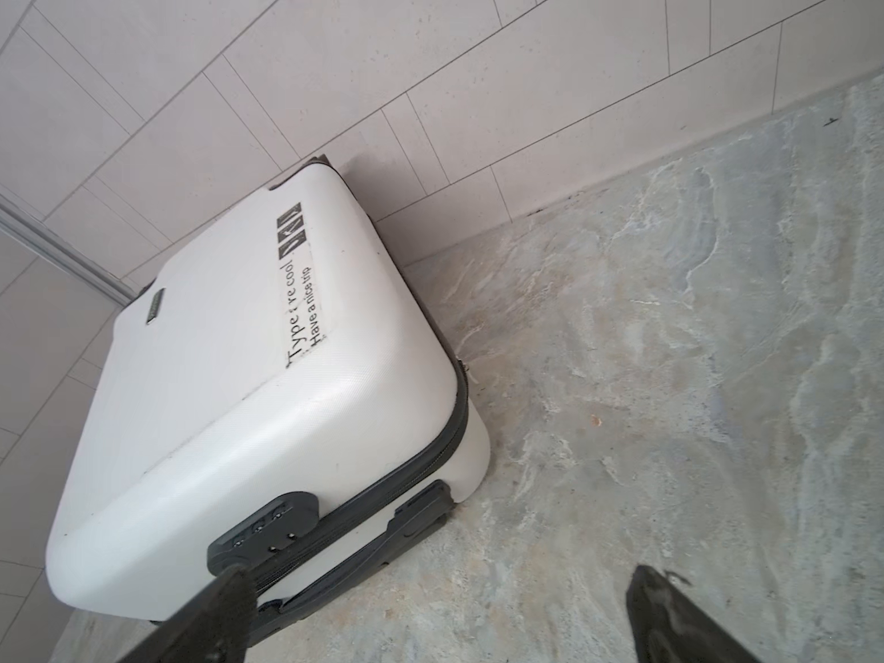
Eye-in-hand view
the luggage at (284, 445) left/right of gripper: left
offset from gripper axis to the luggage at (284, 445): 8 centimeters left, 5 centimeters down
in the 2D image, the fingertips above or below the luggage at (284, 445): below
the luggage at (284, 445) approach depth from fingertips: 12 centimeters
